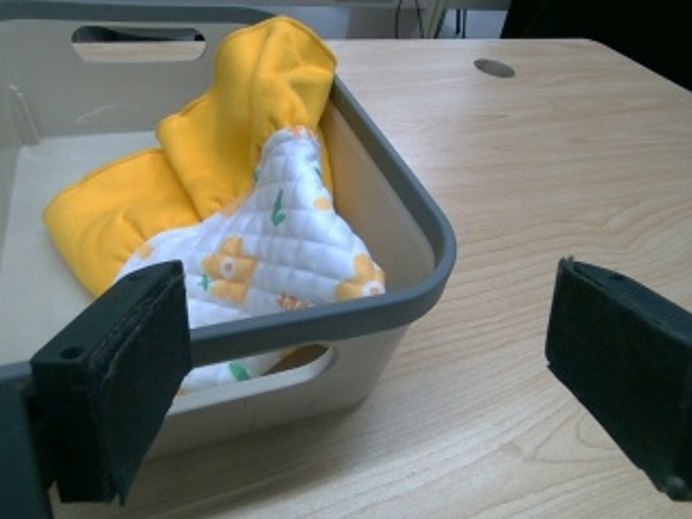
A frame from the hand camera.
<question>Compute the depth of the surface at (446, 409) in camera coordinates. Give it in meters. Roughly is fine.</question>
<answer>0.23 m</answer>
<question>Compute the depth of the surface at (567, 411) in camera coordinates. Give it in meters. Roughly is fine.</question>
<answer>0.24 m</answer>
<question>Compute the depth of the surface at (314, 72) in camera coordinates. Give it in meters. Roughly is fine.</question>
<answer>0.24 m</answer>
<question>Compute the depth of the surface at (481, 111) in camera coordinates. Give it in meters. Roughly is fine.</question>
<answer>0.46 m</answer>
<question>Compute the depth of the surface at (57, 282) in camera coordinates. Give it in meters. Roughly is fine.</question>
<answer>0.23 m</answer>
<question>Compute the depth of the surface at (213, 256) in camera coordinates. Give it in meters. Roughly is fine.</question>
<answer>0.21 m</answer>
